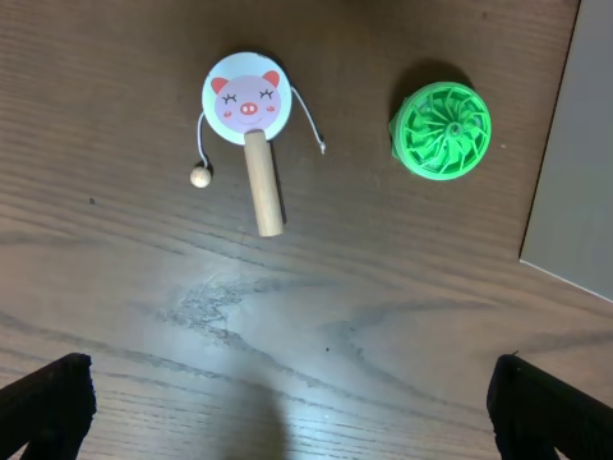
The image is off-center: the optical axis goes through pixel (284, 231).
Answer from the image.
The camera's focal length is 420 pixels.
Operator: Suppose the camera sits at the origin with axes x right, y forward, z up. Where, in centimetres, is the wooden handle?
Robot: -1.2, 23.4, 2.5
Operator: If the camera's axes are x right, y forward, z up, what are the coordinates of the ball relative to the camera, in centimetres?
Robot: 8.2, 21.6, 5.3
